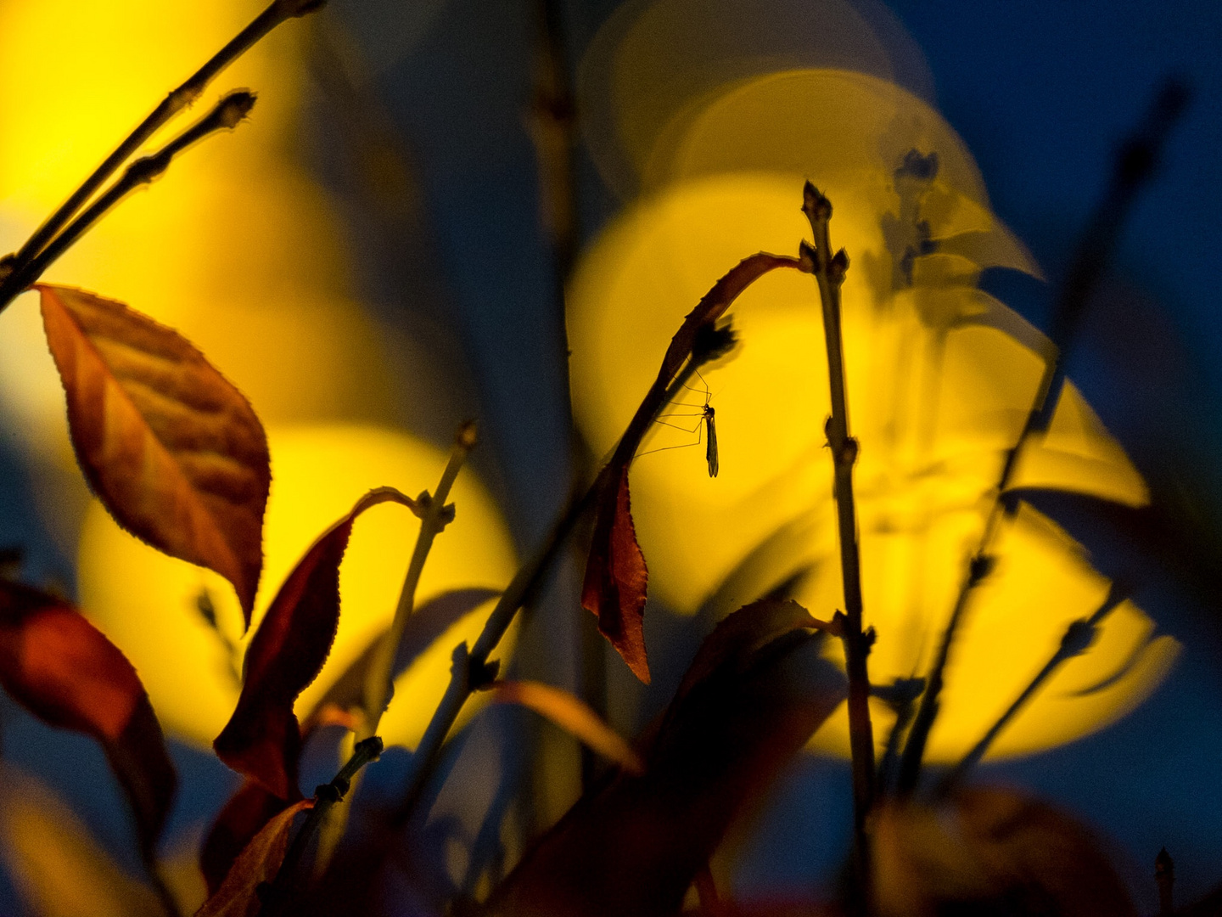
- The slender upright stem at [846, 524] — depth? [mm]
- 111 millimeters
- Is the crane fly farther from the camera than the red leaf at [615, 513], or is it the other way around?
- The crane fly
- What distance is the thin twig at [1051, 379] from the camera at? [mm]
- 124 millimeters
